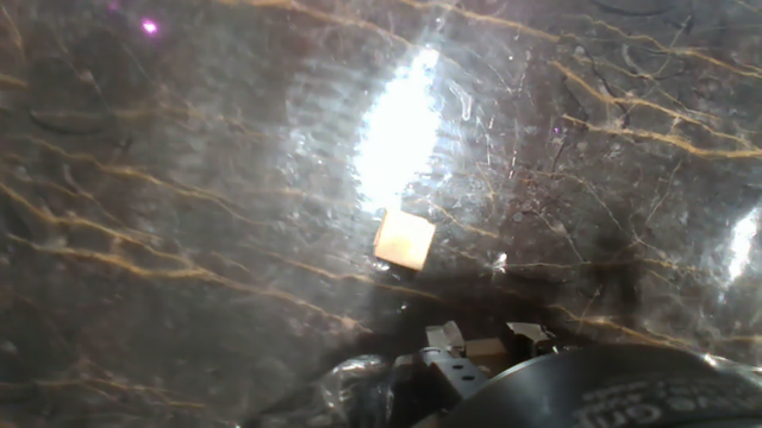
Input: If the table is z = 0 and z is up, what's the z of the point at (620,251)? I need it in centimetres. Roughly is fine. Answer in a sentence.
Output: The point at (620,251) is 0 centimetres above the table.
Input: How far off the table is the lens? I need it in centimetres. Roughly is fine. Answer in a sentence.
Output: The camera is 28 centimetres above the table.
